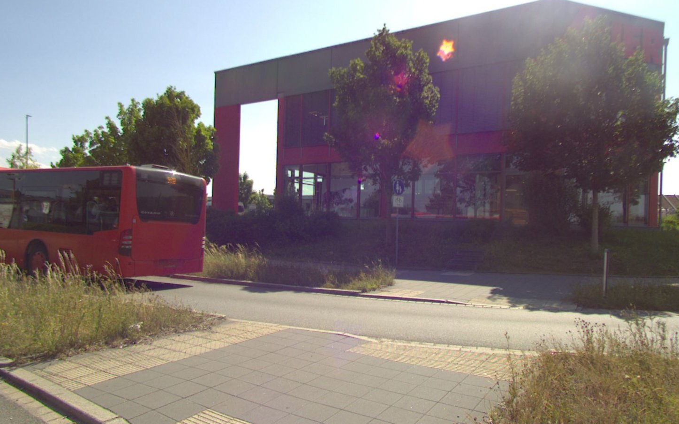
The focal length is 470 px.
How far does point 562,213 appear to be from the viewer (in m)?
19.5

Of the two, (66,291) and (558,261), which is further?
(558,261)

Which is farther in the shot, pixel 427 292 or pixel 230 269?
pixel 230 269

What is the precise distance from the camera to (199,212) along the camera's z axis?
11.2 meters

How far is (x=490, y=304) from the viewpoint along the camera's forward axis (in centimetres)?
1006

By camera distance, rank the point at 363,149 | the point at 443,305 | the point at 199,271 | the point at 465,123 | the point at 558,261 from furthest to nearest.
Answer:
the point at 465,123 > the point at 363,149 > the point at 558,261 > the point at 199,271 > the point at 443,305

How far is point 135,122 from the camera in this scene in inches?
1004

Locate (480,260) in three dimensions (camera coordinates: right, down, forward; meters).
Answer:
(5.01, 1.68, 16.63)

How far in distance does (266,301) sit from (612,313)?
267 inches

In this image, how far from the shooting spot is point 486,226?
22.0 m

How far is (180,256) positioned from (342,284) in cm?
397

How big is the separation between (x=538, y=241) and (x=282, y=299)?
1354cm

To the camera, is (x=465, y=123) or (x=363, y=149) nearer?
(x=363, y=149)

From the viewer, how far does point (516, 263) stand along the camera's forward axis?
1637cm

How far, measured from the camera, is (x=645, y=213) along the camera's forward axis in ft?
81.6

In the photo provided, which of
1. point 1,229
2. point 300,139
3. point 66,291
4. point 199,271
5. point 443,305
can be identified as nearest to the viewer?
point 66,291

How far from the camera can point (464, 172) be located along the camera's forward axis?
28.5 m

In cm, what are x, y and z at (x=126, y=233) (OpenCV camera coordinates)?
(-462, 44, 1009)

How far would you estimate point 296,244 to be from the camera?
22.2 metres

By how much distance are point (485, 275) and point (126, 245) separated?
10.6m

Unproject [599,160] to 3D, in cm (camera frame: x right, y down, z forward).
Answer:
(802, -153, 1455)

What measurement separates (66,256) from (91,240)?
0.97 metres

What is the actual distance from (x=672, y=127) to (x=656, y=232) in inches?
349
